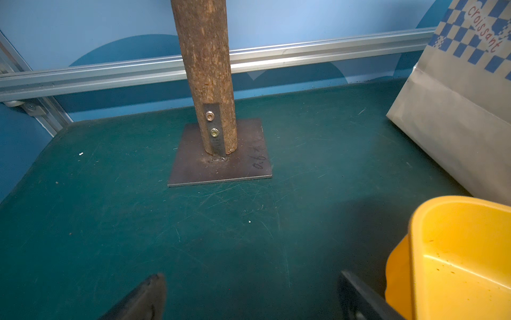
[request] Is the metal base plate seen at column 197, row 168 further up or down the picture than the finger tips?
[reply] up
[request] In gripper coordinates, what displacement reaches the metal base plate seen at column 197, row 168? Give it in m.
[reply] 0.076 m left; 0.023 m down; 0.157 m forward
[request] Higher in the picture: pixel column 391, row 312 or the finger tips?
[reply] the finger tips
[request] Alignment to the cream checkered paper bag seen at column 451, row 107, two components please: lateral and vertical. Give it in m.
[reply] 0.240 m right; 0.053 m up
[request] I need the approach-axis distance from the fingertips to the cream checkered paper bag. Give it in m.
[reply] 0.162 m
